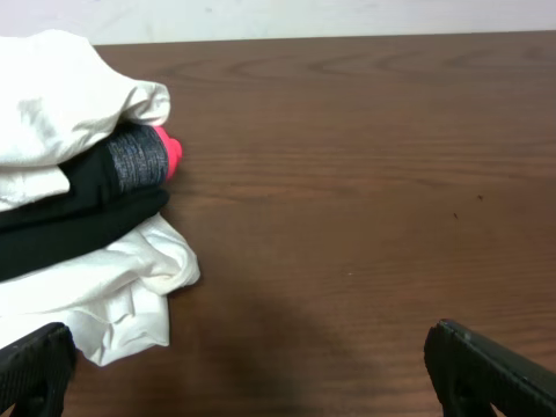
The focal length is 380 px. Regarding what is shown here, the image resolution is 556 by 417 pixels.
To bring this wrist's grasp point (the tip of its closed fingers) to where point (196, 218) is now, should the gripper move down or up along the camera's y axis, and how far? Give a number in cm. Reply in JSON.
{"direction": "up", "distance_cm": 2.6}

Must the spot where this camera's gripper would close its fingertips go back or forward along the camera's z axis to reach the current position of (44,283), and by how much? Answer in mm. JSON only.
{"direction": "forward", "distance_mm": 92}

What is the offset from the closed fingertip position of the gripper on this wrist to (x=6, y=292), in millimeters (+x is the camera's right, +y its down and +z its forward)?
(-127, 8, 81)

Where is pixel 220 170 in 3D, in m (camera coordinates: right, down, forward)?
(-0.054, -0.035, 0.351)

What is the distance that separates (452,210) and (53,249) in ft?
0.999

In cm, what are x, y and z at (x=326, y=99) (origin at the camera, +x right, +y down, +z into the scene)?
(5.7, -13.1, 45.5)

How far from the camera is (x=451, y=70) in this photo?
0.533 meters

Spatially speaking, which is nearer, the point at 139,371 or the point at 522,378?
the point at 522,378

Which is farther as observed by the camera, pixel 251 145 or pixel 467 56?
pixel 467 56

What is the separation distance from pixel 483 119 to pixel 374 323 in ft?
1.015

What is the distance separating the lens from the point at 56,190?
0.187m

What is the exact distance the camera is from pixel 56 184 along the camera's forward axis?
0.187m

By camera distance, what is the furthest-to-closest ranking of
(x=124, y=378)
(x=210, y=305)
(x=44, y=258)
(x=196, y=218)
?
(x=196, y=218), (x=210, y=305), (x=124, y=378), (x=44, y=258)

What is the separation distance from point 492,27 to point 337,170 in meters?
0.493

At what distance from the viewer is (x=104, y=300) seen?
210 mm

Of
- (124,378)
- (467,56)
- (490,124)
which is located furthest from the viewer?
(467,56)

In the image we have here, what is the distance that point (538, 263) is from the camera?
298 mm

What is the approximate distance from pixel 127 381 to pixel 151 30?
494 millimetres

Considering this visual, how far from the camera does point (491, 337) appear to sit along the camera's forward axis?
25.2 cm

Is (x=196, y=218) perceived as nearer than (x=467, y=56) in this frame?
Yes

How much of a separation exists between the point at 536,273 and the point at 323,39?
0.445 m

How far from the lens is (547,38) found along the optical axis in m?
0.638

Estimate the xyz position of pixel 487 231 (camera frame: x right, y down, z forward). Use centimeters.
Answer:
(17.1, 1.8, 31.9)

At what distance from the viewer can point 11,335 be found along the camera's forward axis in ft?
0.572

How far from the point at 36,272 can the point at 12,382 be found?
0.464 feet

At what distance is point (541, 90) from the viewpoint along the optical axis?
1.645ft

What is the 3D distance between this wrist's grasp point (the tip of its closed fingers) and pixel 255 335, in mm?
153
